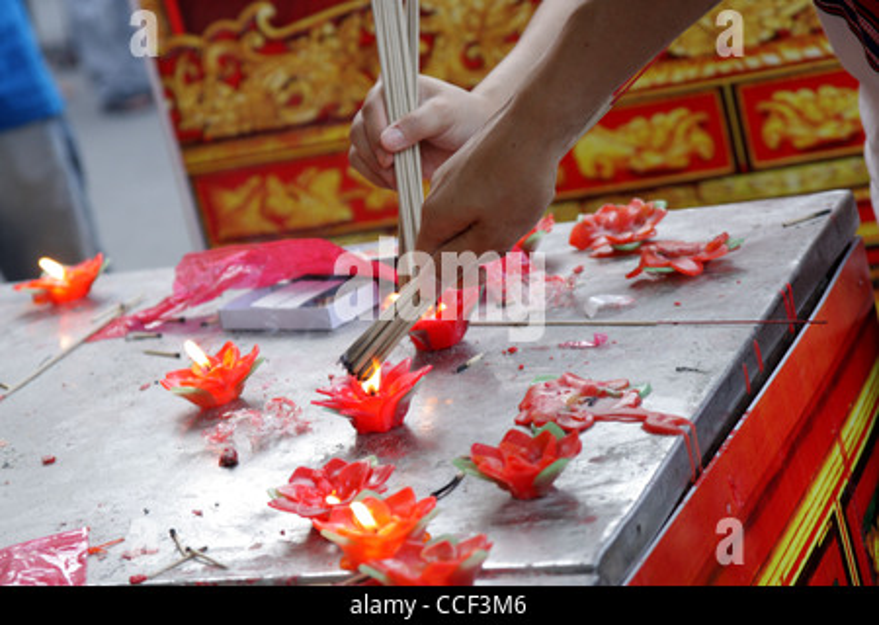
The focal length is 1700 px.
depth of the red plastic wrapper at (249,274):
146 centimeters
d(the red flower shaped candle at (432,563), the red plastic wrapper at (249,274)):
57 centimeters
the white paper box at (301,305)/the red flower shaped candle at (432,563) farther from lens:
the white paper box
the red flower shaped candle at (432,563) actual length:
7 centimeters
